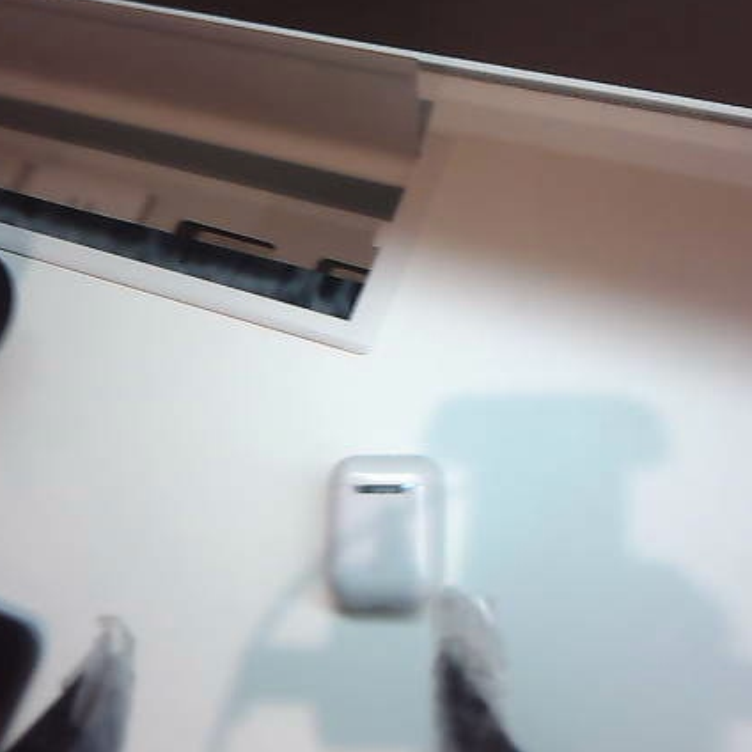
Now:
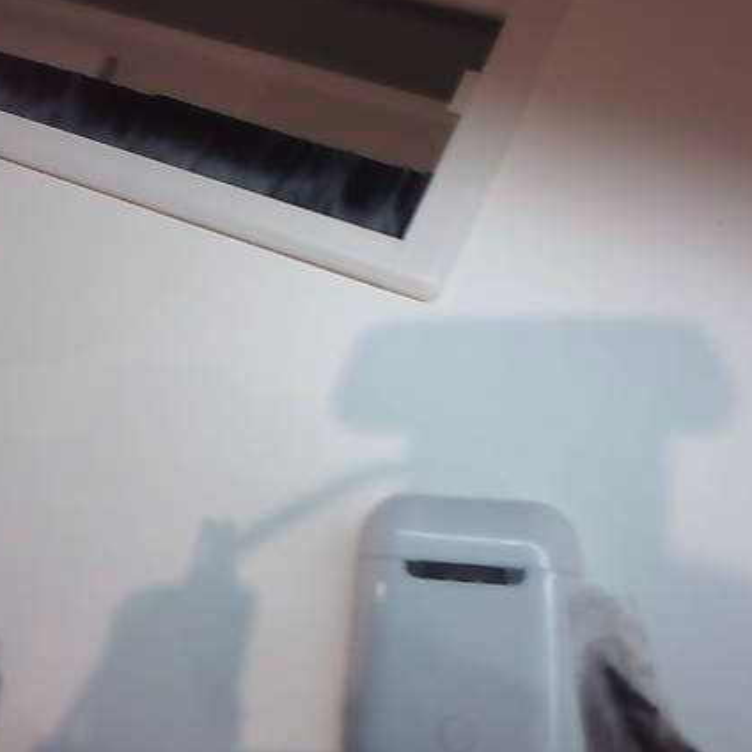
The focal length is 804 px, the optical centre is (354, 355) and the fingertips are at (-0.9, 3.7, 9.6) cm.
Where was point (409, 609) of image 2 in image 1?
[354, 508]
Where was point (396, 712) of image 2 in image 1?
[348, 557]
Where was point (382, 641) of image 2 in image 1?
[341, 524]
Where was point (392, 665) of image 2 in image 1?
[346, 535]
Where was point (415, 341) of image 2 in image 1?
[358, 376]
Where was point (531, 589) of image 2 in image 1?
[413, 495]
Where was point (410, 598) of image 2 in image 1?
[355, 503]
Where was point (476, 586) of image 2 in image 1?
[387, 495]
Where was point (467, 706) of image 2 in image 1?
[382, 552]
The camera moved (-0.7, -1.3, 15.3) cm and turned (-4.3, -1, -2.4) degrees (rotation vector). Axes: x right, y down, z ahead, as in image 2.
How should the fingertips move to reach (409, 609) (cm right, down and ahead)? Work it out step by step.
Same point in image 1: (354, 508)
Lens distortion: small
Corrected for the turn = (354, 508) rotated by (4.3, 1, 2.4) degrees = (363, 446)
Parallax in y = 446 − 609 = -163 px
Pixels from centre = 446 − 355 = 91 px
Depth = (focal length × move down − pixels from centre × move ahead) / parallax = (804 × (-1.3) − 91 × 15.3) / (-163) = (-1045.2 − 1392.3) / (-163) = -2437.5 / (-163) = 15.0 cm
Right of the camera = (x − centre x) × depth / focal length = (409 − 354) × 15.0 / 804 = 1.0 cm
Down from the camera = (y − centre y) × depth / focal length = (609 − 355) × 15.0 / 804 = 4.7 cm
Offset = (right, down, depth) − fingertips = (1.0, 4.7, 15.0) − (-0.9, 3.7, 9.6) = (1.9, 1.0, 5.4) cm
Between the fingers? no
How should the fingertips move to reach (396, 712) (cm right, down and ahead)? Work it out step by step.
Same point in image 1: (348, 557)
Lens distortion: small
Corrected for the turn = (348, 557) rotated by (4.3, 1, 2.4) degrees = (355, 494)
Parallax in y = 494 − 712 = -218 px
Pixels from centre = 494 − 355 = 139 px
Depth = (focal length × move down − pixels from centre × move ahead) / parallax = (804 × (-1.3) − 139 × 15.3) / (-218) = (-1045.2 − 2126.7) / (-218) = -3171.9 / (-218) = 14.6 cm
Right of the camera = (x − centre x) × depth / focal length = (396 − 354) × 14.6 / 804 = 0.8 cm
Down from the camera = (y − centre y) × depth / focal length = (712 − 355) × 14.6 / 804 = 6.5 cm
Offset = (right, down, depth) − fingertips = (0.8, 6.5, 14.6) − (-0.9, 3.7, 9.6) = (1.7, 2.8, 5.0) cm
Between the fingers? no
